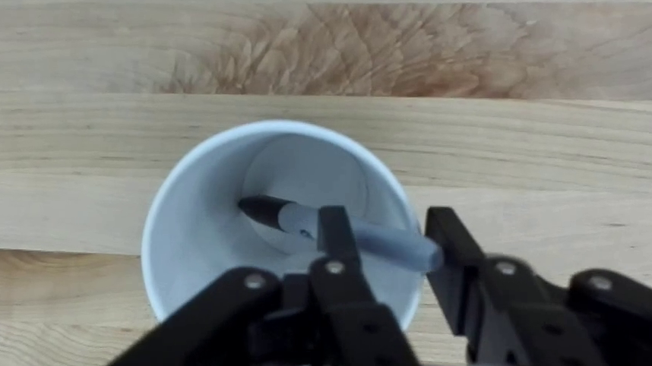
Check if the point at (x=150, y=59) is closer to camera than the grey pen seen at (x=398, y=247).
No
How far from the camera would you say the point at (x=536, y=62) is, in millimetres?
262 millimetres
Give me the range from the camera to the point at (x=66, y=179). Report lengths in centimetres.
28.3 centimetres
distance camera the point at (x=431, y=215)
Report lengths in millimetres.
171 millimetres
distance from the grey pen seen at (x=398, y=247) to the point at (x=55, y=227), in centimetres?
20.8 centimetres
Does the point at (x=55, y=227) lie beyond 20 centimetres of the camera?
Yes
